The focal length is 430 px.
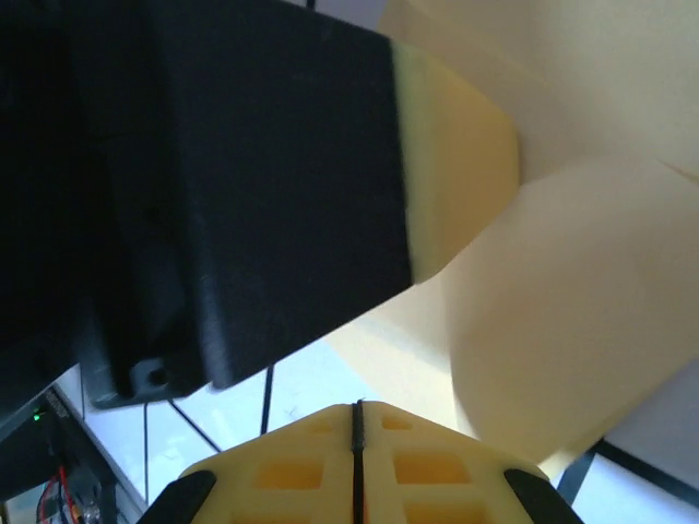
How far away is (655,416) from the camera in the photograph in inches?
3.26

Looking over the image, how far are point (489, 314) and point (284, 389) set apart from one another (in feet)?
0.285

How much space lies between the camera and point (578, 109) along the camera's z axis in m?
0.082

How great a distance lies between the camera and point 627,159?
0.257ft

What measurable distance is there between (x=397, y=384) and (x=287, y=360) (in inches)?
1.83

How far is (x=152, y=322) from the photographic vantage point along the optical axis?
0.067 meters

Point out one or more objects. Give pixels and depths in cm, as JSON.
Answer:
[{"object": "sheet", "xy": [590, 307], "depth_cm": 8.7}]

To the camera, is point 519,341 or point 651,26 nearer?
point 651,26

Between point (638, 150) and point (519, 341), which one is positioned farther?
point (519, 341)

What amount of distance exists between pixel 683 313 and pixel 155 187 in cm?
9.2

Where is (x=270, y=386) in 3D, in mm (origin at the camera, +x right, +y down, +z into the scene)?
(-30, 46, 163)

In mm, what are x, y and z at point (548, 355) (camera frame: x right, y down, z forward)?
(44, 19, 94)

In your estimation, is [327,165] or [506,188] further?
[506,188]

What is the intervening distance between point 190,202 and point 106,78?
0.067 ft

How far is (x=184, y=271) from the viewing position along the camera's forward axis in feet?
0.206

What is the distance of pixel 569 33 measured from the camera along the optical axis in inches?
3.16

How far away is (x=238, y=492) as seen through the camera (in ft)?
0.193

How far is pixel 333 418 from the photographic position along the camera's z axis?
8.1cm
